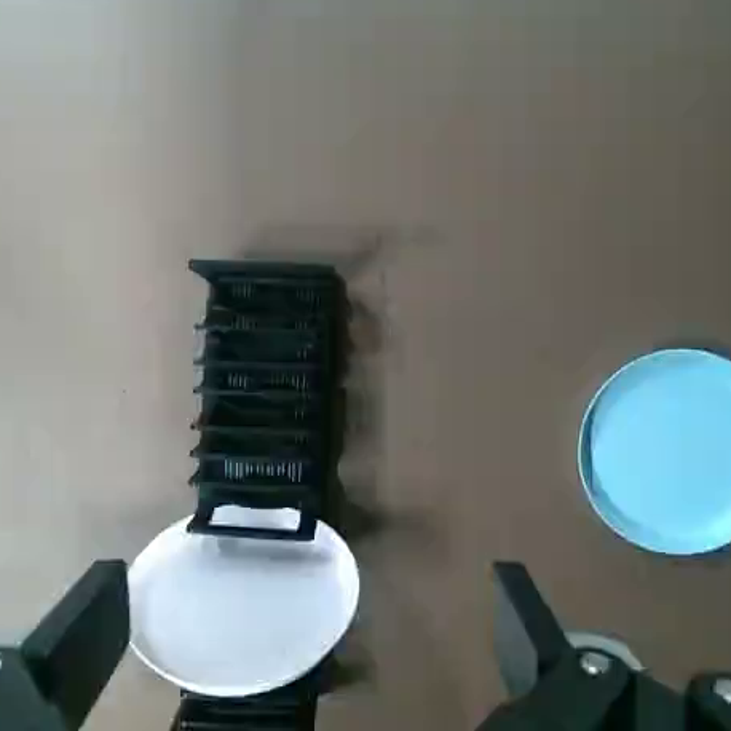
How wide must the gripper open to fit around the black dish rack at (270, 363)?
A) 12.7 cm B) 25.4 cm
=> A) 12.7 cm
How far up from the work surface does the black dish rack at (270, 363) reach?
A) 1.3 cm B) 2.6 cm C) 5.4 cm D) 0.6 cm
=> C) 5.4 cm
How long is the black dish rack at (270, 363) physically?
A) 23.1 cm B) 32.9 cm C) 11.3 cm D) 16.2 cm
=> A) 23.1 cm
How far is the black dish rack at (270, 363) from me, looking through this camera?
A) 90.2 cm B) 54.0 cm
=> B) 54.0 cm
